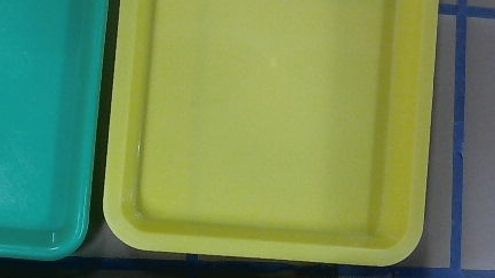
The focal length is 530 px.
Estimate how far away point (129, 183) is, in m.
0.433
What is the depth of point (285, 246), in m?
0.429
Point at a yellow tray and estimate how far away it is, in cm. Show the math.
Position in the image: (274, 81)
Edges: (116, 64), (431, 85)
Size in the image = √((431 − 116)² + (85 − 64)²) = 316 px
Actual size ≈ 26.1 cm
Distance = focal length × actual size ÷ size in the image = 530 × 26.1 ÷ 316 = 43.8 cm
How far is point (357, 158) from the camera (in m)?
0.465
